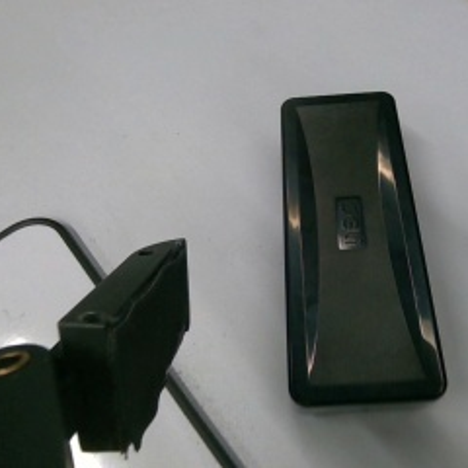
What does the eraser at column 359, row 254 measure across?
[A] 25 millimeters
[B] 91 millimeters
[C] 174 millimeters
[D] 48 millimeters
[D]
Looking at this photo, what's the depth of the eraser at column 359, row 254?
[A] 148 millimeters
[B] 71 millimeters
[A]
